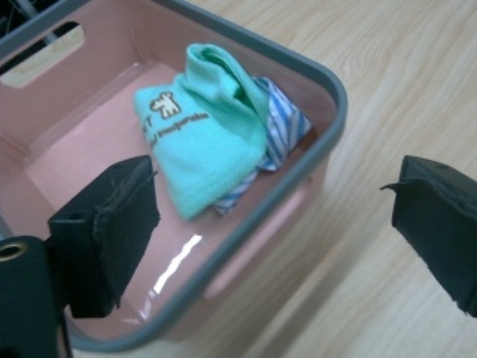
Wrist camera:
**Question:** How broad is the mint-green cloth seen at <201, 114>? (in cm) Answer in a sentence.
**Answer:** A gripper closing on the mint-green cloth seen at <201, 114> needs an opening of about 9.1 centimeters.

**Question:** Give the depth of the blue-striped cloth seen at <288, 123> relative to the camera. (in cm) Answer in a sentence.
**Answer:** The range from the camera to the blue-striped cloth seen at <288, 123> is 23.0 centimeters.

